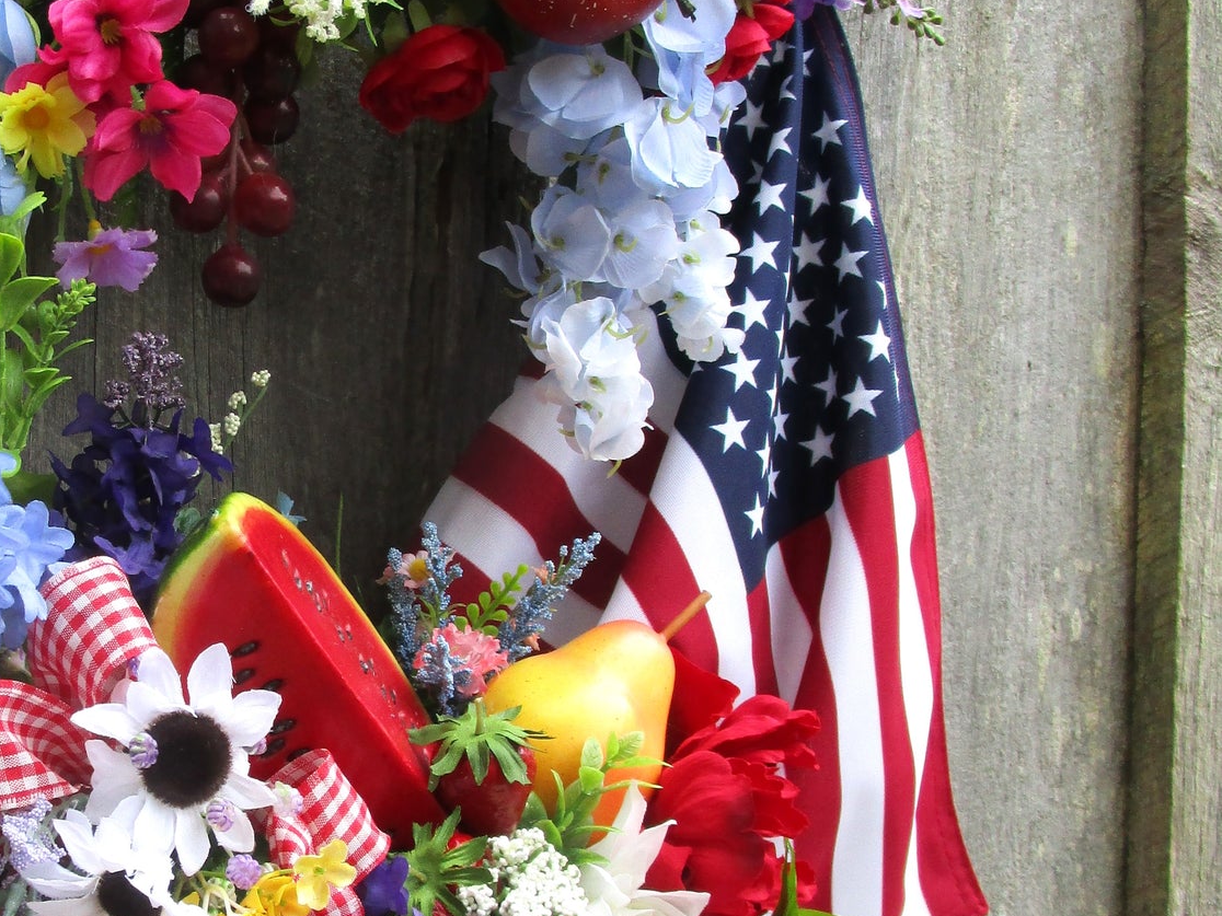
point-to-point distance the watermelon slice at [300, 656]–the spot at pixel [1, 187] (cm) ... 17.0
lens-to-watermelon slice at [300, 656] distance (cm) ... 67.0
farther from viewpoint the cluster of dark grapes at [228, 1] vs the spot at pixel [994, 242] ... spot at pixel [994, 242]
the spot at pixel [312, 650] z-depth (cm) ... 66.9
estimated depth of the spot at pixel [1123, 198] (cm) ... 105.3
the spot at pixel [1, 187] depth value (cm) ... 64.0
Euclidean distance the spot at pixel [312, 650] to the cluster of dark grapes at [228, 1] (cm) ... 21.8
